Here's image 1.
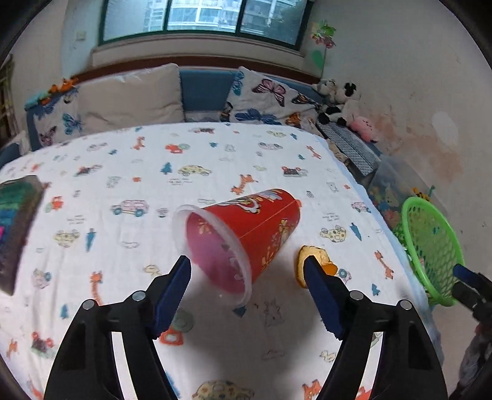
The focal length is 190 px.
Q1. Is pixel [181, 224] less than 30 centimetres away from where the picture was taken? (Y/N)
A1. Y

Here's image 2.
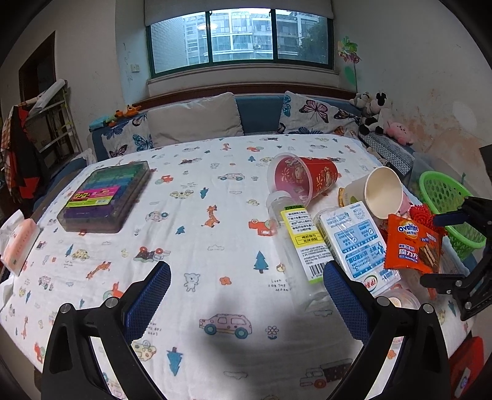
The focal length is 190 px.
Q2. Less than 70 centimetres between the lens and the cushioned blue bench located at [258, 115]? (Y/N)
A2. N

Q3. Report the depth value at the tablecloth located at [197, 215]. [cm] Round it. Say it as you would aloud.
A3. thirty-one centimetres

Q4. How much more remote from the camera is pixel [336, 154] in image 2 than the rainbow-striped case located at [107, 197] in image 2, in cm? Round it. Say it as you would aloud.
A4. seventeen centimetres

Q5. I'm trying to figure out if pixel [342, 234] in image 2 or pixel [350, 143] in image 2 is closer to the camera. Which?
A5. pixel [342, 234] in image 2

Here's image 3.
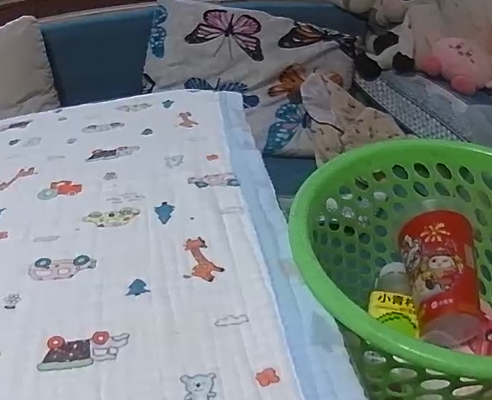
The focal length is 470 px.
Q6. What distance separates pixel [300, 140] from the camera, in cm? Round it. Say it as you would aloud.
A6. one hundred eighteen centimetres

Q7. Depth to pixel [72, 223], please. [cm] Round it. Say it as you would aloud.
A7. thirty-nine centimetres

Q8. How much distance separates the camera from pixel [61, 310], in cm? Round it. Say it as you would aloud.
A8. thirty centimetres

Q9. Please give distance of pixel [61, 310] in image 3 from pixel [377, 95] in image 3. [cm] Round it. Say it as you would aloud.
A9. one hundred twenty centimetres

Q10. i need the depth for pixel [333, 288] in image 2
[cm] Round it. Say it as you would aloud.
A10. nine centimetres

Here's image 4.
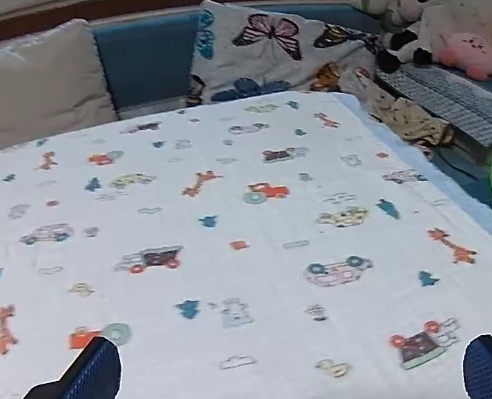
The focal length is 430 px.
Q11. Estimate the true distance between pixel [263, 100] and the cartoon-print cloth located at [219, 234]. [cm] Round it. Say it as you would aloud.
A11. thirty-five centimetres

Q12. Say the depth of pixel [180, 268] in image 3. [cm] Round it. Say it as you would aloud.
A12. thirty-three centimetres

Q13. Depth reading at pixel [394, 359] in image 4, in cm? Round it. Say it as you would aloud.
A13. twenty-five centimetres

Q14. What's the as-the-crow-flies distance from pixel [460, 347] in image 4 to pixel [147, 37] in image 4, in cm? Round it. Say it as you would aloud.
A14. one hundred twenty-three centimetres

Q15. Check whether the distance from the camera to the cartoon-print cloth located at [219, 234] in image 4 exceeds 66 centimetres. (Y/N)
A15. N

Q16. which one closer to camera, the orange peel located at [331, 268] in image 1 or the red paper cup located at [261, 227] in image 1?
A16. the red paper cup

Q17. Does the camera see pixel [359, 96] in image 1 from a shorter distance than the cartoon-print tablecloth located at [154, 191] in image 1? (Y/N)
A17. N

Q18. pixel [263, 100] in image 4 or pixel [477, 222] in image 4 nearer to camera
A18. pixel [477, 222] in image 4

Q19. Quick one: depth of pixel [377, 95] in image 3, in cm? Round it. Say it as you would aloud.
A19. one hundred thirty-one centimetres

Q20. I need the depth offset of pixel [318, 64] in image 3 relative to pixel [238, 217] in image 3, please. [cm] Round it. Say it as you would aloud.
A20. ninety-two centimetres

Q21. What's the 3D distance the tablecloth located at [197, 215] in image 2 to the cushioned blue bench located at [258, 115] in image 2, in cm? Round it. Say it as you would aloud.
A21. one hundred ten centimetres

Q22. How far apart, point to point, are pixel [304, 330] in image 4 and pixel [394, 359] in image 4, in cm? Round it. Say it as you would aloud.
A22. six centimetres

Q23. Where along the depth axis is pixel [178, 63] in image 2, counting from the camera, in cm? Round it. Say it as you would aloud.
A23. one hundred fifty-two centimetres

